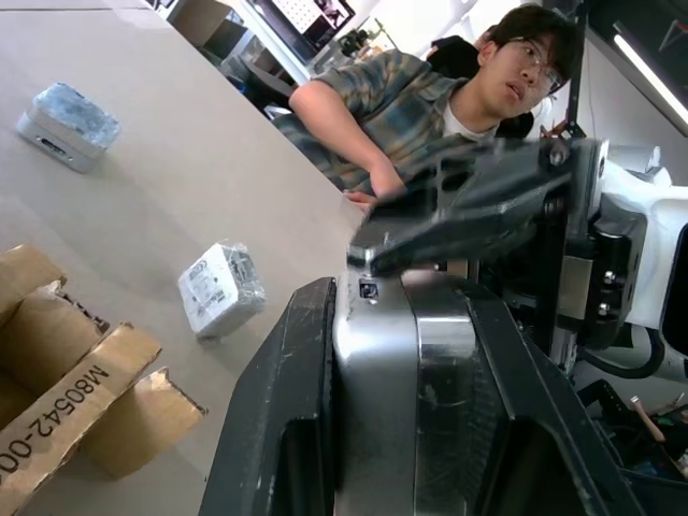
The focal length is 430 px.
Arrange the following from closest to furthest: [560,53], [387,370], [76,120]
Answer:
1. [387,370]
2. [76,120]
3. [560,53]

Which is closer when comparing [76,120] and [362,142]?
[76,120]

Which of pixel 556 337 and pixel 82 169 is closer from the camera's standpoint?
pixel 556 337

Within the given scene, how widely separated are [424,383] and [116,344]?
12.0cm

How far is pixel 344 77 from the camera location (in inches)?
35.74

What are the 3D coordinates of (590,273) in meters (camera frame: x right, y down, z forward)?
(0.066, 0.003, 0.113)

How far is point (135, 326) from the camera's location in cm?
21.4

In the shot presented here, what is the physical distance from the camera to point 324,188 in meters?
0.582

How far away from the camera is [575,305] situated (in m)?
0.116

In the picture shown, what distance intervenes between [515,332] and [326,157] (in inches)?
34.32

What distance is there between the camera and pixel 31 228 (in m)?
0.203

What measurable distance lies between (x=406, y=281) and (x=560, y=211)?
0.181 ft

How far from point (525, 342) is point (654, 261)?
0.103 m

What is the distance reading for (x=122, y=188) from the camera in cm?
26.9

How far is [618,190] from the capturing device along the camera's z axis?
5.47 inches

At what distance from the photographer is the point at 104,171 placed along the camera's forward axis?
0.267 metres

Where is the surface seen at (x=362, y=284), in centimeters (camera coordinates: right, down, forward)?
(0.4, 0.5, 8.2)

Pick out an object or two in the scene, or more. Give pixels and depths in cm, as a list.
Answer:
- tan cardboard divider tray (65, 404): 12.1 cm
